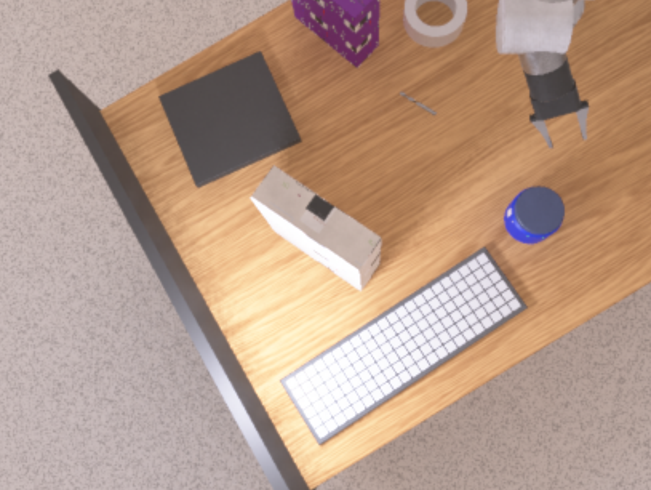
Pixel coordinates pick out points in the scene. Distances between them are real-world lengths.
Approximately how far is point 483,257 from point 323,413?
0.39 metres

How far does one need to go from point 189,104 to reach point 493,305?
2.185 feet

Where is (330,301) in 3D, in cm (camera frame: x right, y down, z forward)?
(0.9, 10.2, 135.6)

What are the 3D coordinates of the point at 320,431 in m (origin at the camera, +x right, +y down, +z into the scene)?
(-0.008, 0.320, 1.306)

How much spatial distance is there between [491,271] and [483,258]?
0.086ft

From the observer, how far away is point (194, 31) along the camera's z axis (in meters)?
2.39

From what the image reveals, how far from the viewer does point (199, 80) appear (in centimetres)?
141.1

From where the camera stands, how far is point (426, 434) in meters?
2.15

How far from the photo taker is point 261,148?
1383mm

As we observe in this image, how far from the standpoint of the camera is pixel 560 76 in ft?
3.77

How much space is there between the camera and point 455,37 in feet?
4.62

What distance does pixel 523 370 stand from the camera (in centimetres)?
216.6

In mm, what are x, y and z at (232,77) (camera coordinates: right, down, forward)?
(-175, -316, 1408)

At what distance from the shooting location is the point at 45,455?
221.0 cm

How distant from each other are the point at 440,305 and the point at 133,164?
24.78 inches

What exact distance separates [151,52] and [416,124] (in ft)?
4.24

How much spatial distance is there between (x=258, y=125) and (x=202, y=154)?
4.60 inches

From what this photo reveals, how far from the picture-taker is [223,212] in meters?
1.39
